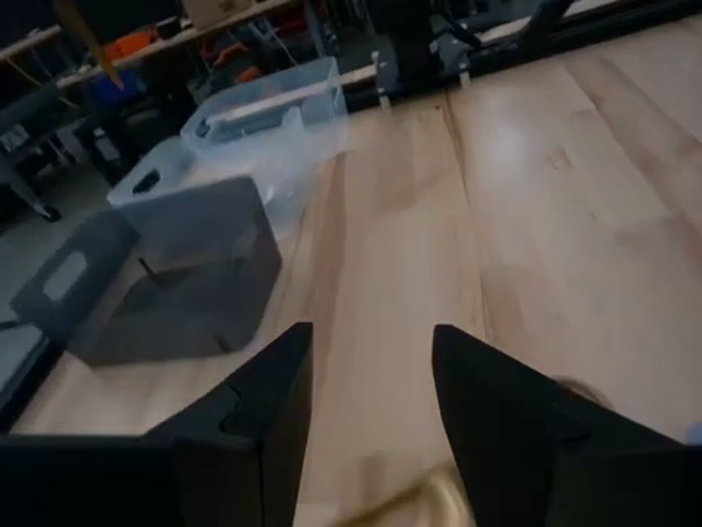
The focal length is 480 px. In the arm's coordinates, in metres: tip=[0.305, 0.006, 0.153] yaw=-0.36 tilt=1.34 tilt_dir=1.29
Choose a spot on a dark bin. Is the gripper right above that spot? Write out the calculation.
Dark bin: at (152, 286)
Going straight down, the gripper lands: below the image
Error right in the image: about -0.256 m
Error up in the image: about 0.311 m
Image right, in the arm's axes = (cos(yaw), sin(yaw)) = (cos(-0.36), sin(-0.36)) = (0.936, -0.352)
Image up, in the arm's axes = (-sin(yaw), cos(yaw)) = (0.352, 0.936)
Move = error right * image right + error up * image up = -0.256 * (0.936, -0.352) + 0.311 * (0.352, 0.936) = (-0.130, 0.381) m
Goal = tip + move = (0.305, 0.006) + (-0.130, 0.381) = (0.175, 0.387) m
Distance to move = sqrt((-0.130)^2 + 0.381^2) = 0.403 m
Lined up (within 0.02 m)? 0.403 >= 0.02, so no
